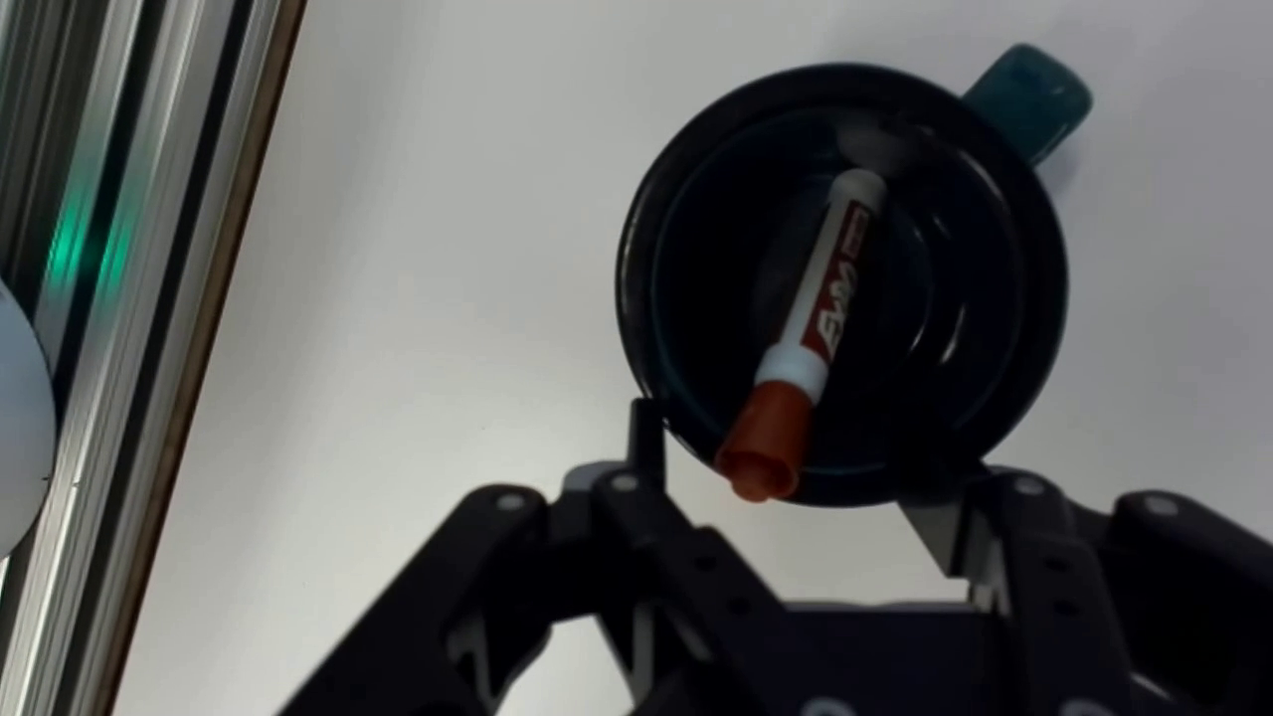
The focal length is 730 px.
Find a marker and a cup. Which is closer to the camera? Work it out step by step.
Marker: pixel (762, 448), depth ≈ 16.0 cm
Cup: pixel (957, 311), depth ≈ 20.2 cm
Comparison: 16.0 < 20.2
Closer to the camera: marker
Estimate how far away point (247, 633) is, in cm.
32.2
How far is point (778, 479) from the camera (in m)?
0.162
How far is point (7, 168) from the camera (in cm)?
29.2
